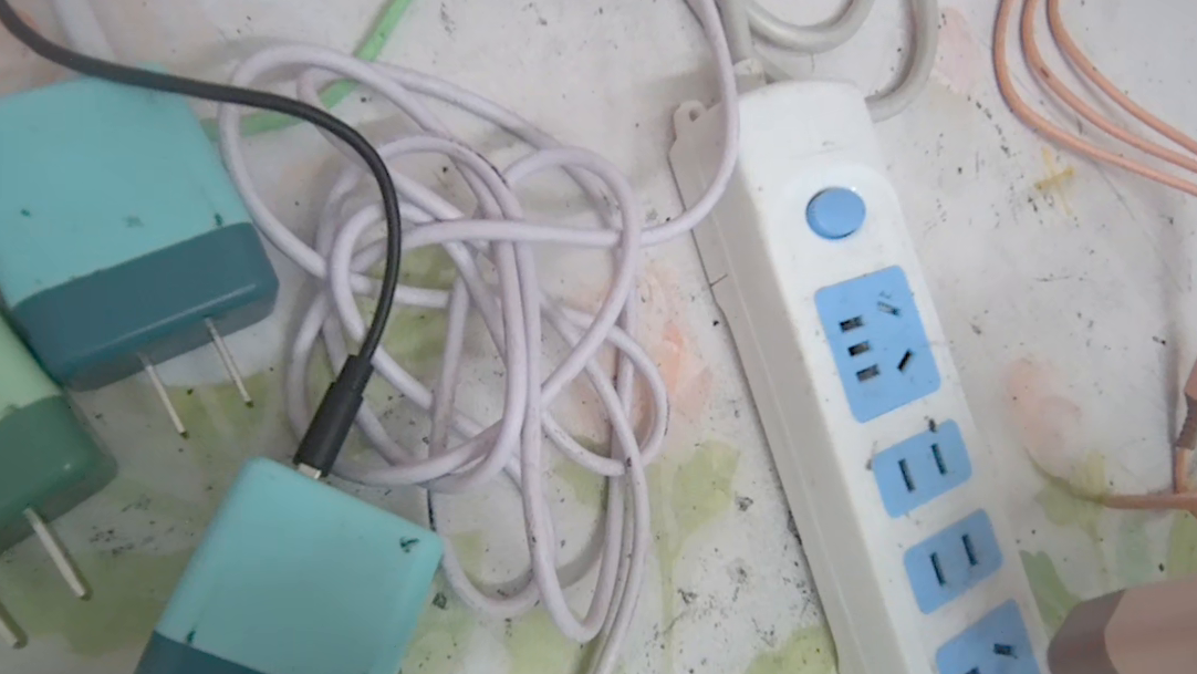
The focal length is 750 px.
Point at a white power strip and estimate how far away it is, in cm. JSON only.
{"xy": [804, 244], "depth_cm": 19.2}
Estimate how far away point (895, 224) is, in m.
0.207
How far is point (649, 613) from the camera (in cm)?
19.0
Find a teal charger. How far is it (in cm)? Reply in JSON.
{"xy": [273, 650], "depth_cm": 13.0}
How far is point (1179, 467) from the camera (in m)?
0.286
